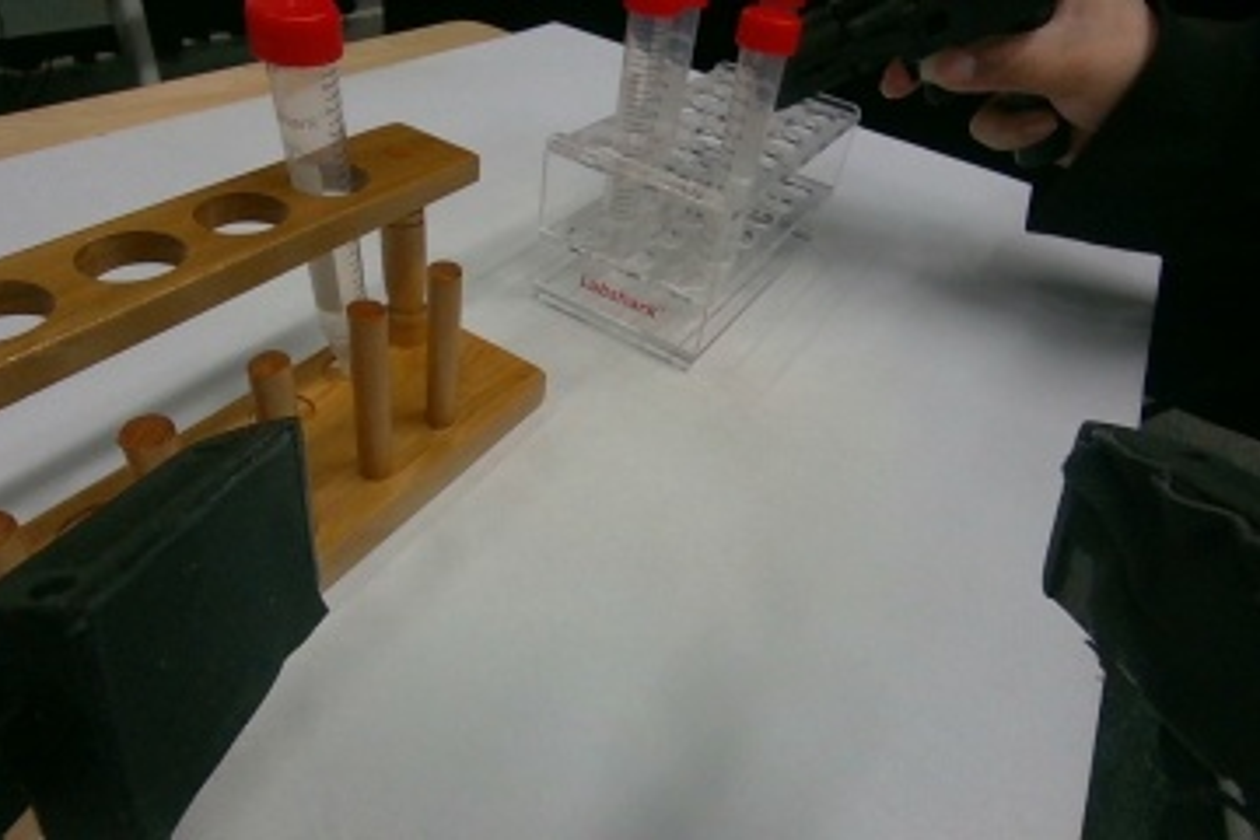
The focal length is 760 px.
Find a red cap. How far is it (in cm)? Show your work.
Position in the image: (316, 43)
Opposite edges: (246, 33), (341, 33)
Size in the image = 341 - 246 = 95 px
Physical size ≈ 2.1 cm
Depth = focal length · physical size / size in the image = 760 · 2.1 / 95 = 16.8 cm
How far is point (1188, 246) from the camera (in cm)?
34.1
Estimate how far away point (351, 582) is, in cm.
21.7
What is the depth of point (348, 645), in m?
0.202
